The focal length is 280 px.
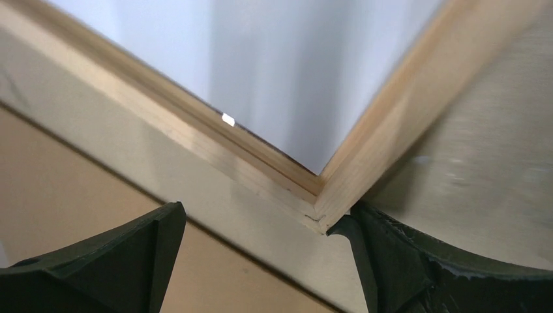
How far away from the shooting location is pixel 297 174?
0.145 metres

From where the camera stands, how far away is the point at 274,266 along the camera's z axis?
0.654 feet

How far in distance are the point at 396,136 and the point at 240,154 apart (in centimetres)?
7.5

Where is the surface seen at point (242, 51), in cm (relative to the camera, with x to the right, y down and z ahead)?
(-1.7, -5.0, 12.8)

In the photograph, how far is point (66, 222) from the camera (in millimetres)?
277

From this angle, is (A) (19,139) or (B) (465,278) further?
(A) (19,139)

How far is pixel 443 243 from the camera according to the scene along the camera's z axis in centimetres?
8.8

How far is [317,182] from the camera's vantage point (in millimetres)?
145

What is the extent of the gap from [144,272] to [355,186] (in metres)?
0.093

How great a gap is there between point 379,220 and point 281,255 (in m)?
0.098

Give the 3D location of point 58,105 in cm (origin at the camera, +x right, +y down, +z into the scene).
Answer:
(-15.7, -3.8, 19.5)

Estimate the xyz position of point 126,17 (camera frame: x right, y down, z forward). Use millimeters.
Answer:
(-79, -72, 141)

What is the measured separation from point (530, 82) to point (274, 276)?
179 mm

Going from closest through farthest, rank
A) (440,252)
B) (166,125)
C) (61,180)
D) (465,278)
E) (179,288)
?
(465,278), (440,252), (166,125), (61,180), (179,288)

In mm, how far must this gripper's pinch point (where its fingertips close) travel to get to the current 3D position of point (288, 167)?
24

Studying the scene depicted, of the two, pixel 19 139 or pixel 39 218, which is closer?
pixel 19 139

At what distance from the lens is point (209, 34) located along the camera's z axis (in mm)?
130

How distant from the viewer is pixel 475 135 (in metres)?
0.112

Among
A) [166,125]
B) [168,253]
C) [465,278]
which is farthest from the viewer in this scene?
[166,125]

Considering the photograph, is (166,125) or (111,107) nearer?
(166,125)

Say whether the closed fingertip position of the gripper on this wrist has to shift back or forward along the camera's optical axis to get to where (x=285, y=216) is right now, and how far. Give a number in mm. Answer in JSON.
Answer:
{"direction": "forward", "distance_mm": 23}

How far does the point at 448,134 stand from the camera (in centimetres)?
11.6

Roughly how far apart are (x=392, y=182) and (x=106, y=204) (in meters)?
0.224

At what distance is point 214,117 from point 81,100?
106mm

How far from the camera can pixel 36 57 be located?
17.9 centimetres

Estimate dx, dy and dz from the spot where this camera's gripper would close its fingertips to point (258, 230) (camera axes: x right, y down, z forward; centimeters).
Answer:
(-0.7, 2.2, 3.8)

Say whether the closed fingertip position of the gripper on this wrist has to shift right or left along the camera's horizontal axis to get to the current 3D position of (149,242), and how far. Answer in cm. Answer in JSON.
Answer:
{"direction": "left", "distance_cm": 4.3}
